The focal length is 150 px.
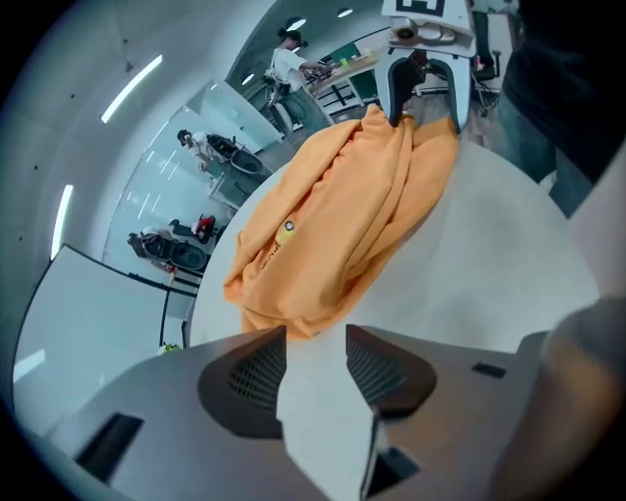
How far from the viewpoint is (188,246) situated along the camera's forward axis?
1711 mm

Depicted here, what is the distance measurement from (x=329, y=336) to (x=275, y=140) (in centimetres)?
445.6

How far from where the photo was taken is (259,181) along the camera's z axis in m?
2.18

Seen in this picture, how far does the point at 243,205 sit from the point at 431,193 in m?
0.58

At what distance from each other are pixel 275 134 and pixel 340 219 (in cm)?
427.5

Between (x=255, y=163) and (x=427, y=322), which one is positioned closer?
(x=427, y=322)

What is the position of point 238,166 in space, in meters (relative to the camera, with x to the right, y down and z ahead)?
(-0.980, -1.112, 1.735)

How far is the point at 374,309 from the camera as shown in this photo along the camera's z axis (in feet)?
0.47

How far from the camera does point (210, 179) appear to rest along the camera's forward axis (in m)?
2.35

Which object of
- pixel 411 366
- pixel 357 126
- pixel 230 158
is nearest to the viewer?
pixel 411 366

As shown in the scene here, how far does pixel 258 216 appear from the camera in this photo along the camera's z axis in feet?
1.04

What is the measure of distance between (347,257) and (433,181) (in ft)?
0.45

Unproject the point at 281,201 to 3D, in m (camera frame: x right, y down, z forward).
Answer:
(-0.065, -0.102, 0.303)

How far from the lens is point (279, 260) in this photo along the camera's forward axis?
0.19 metres

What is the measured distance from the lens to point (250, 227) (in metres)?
0.31

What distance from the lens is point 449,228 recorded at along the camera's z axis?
12.3cm

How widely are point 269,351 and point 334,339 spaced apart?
10.7 cm

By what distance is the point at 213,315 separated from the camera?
0.38m

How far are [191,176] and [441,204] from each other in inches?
147.69

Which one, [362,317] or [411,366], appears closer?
[411,366]

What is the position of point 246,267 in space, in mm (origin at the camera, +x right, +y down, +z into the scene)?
(-129, 32, 279)

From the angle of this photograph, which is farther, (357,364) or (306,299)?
(306,299)

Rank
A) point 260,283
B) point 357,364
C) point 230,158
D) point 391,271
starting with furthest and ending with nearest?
point 230,158
point 260,283
point 391,271
point 357,364
